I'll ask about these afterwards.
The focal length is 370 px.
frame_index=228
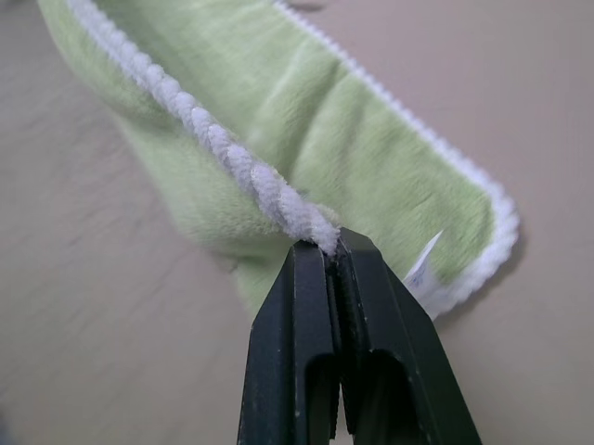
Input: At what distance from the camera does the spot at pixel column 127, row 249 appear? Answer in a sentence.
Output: The spot at pixel column 127, row 249 sits about 0.161m away.
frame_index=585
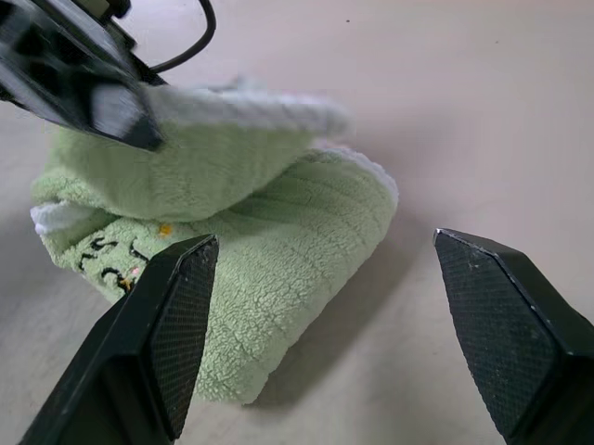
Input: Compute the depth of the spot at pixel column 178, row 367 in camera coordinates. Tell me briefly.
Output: 0.070m from the camera.
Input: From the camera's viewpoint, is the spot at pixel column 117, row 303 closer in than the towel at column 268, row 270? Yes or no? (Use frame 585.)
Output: Yes.
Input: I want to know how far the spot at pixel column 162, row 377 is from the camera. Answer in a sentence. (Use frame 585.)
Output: The spot at pixel column 162, row 377 sits about 0.063m away.
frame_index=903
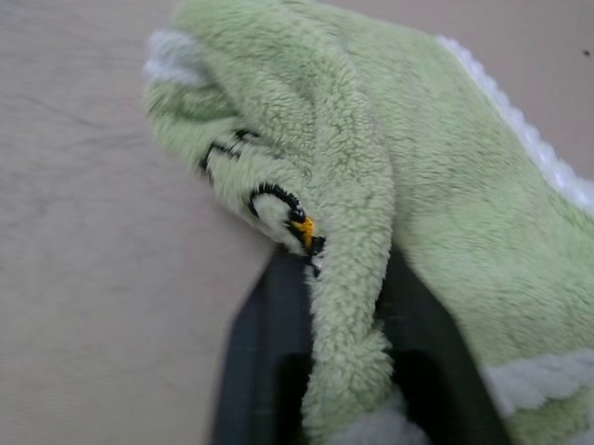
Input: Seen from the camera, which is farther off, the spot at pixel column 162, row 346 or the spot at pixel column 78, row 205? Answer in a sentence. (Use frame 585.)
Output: The spot at pixel column 78, row 205, it's more distant.
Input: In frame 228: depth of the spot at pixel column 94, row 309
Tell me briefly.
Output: Roughly 0.150m.
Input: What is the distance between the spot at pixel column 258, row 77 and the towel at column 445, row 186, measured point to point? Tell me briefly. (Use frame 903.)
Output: Approximately 0.056m.
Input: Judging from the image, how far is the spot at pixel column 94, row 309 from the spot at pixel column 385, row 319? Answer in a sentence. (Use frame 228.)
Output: My estimate is 0.132m.
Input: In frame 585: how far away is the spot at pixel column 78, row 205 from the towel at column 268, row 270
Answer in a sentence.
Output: I'd say 0.101m.
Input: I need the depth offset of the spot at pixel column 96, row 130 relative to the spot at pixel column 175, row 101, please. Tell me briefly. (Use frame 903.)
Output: 0.061m, approximately.
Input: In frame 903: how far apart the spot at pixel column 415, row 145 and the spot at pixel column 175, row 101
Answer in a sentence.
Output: It's about 0.063m.
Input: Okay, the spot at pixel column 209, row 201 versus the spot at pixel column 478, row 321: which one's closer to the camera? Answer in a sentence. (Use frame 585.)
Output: That would be the spot at pixel column 478, row 321.
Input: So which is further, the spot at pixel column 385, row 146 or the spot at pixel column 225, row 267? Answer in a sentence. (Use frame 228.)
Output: That's the spot at pixel column 385, row 146.
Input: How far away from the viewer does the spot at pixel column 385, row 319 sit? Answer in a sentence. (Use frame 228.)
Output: It's 0.063m away.
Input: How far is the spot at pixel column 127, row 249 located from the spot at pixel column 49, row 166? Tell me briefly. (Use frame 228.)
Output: Close to 0.074m.
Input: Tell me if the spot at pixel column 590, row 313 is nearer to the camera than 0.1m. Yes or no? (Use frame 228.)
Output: No.
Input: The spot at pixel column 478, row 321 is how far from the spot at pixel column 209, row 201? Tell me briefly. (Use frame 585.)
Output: About 0.105m, straight-line.
